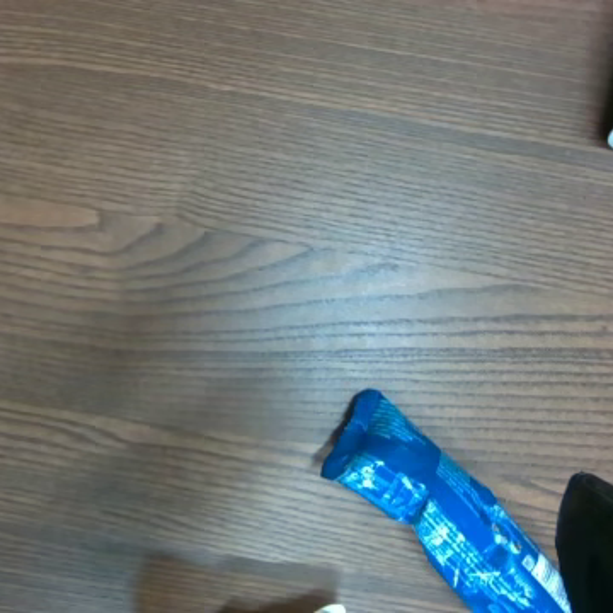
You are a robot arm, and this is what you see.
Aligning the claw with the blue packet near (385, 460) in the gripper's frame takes 69 millimetres to the right and 139 millimetres down.
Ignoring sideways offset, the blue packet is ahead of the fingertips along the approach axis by 169 millimetres.
